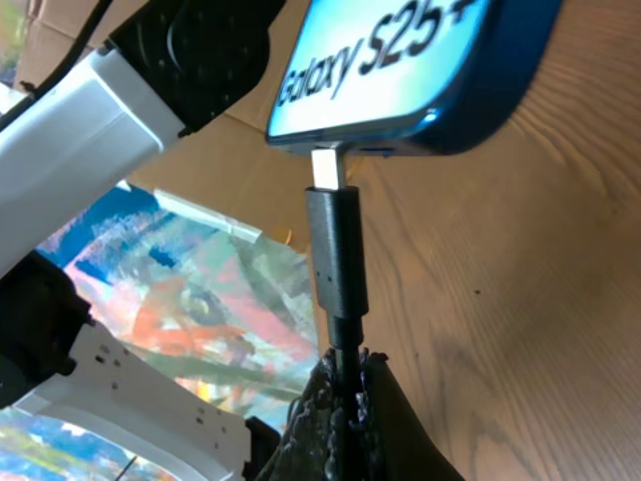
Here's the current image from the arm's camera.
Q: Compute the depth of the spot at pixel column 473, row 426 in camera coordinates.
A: 15.1 in.
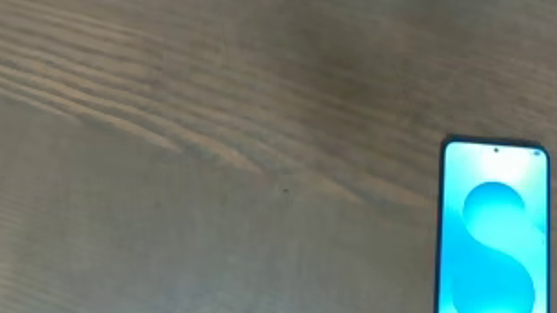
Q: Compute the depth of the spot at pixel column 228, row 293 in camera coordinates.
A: 15.8 in.
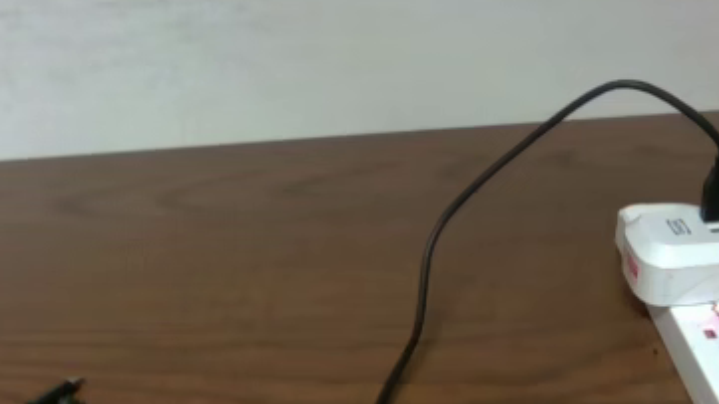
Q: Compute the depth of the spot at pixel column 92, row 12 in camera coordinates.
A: 23.5 in.
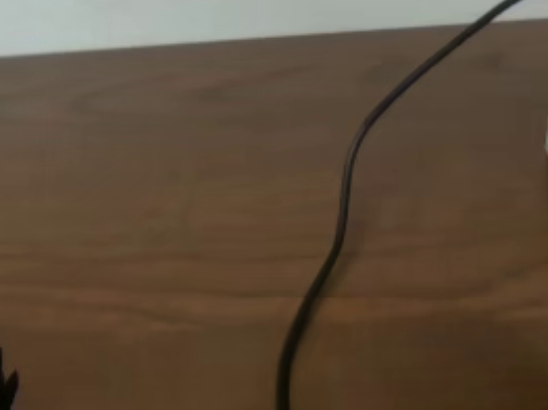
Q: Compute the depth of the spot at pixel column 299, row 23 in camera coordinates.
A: 23.9 in.
